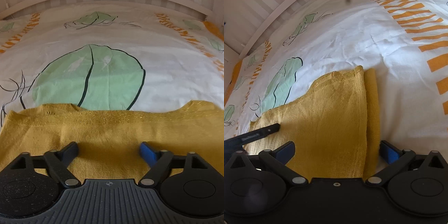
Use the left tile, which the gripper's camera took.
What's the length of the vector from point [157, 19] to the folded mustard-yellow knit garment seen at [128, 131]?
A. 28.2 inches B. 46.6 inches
A
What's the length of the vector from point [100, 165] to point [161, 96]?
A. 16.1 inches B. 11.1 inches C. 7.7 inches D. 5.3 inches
D
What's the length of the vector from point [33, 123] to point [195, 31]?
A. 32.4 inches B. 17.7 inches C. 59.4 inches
A
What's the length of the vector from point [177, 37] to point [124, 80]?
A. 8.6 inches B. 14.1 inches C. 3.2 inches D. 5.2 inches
B
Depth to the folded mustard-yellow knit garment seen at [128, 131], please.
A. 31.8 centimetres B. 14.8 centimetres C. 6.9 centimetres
B
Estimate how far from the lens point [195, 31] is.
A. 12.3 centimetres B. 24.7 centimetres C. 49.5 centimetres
C
